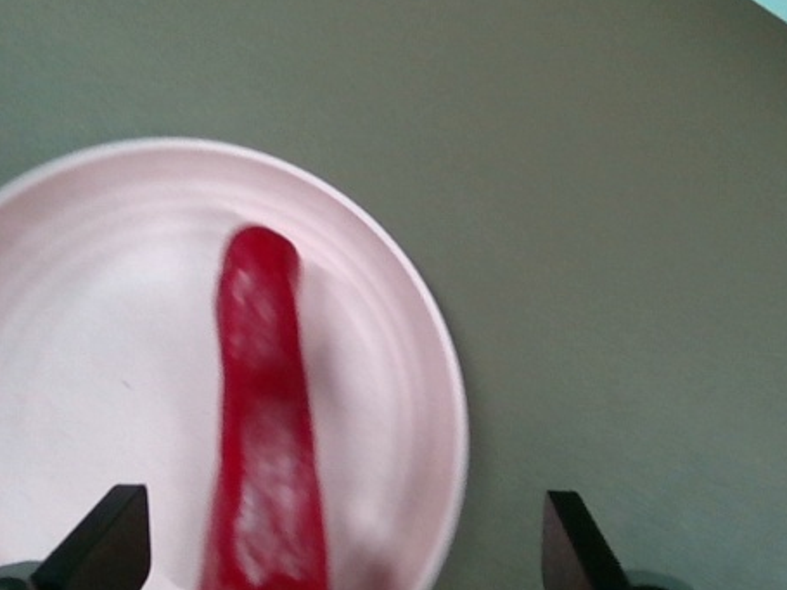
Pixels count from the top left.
Operator: How should I move — left/right, up/down — so the gripper aims at the red chili at (263,440)? A rough figure will do.
Robot: left: 1 inch and up: 0 inches
